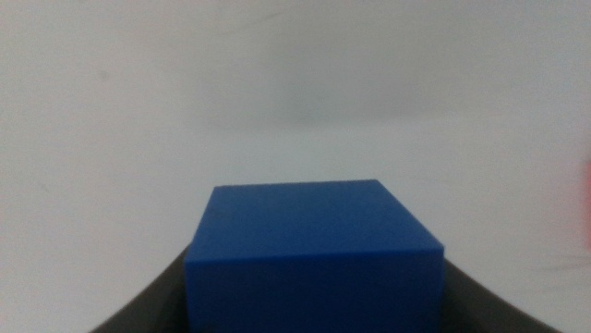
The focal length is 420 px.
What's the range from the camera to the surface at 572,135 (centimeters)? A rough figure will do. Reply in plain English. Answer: The distance from the camera to the surface at 572,135 is 23 centimeters.
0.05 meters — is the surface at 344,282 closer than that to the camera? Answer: Nope
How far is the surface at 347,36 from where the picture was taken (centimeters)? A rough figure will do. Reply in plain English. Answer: The surface at 347,36 lies at roughly 21 centimeters from the camera.
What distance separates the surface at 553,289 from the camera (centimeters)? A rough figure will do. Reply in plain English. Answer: In camera coordinates, the surface at 553,289 has a depth of 23 centimeters.
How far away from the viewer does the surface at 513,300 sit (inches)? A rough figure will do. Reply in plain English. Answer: From where the picture was taken, the surface at 513,300 is about 9 inches away.
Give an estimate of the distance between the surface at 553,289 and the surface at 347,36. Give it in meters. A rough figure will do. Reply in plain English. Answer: From the surface at 553,289 to the surface at 347,36 it is 0.18 meters.
